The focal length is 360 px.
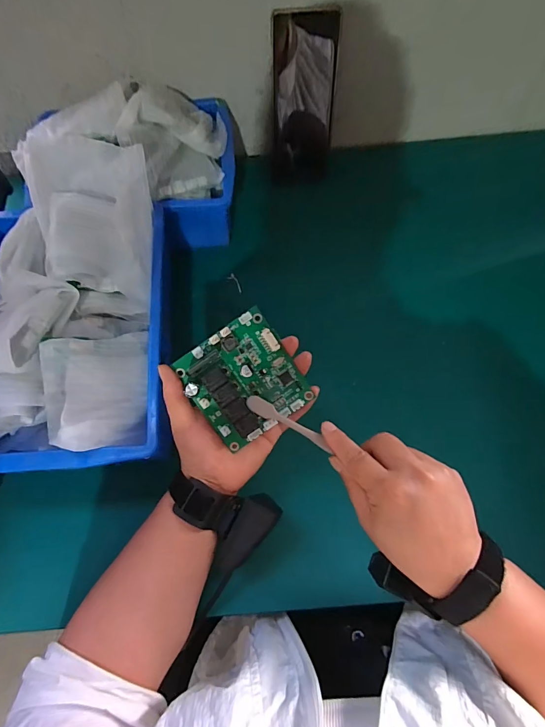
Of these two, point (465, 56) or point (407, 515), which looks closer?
point (407, 515)

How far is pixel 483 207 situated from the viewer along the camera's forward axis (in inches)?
19.96

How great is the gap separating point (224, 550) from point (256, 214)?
434mm

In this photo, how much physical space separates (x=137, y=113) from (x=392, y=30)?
0.311m

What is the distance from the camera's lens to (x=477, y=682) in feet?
0.815

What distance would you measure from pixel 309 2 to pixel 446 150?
0.262 m

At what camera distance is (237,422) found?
11.76 inches

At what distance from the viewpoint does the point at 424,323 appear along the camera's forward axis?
0.457m

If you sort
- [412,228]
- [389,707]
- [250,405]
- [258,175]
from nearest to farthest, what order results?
[389,707]
[250,405]
[412,228]
[258,175]

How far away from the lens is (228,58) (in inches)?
19.16

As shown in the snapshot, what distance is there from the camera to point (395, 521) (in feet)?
0.780

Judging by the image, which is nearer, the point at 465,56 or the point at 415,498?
the point at 415,498

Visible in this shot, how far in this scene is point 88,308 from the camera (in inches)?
14.45

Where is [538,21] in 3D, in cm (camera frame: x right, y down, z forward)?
(30.3, -38.2, 48.9)

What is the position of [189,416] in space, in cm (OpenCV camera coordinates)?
(-7.0, 4.8, 30.0)

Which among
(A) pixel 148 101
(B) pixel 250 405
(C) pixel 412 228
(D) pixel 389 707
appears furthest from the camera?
(C) pixel 412 228

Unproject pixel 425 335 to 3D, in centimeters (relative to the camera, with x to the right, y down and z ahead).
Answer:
(18.3, -2.6, 45.2)

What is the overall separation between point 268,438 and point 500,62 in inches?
21.77

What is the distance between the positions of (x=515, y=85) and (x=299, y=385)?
0.521 m

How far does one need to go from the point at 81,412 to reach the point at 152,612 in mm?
178

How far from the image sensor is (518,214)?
1.645ft

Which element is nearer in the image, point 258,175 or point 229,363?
point 229,363

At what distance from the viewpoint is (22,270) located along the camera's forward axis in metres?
0.356
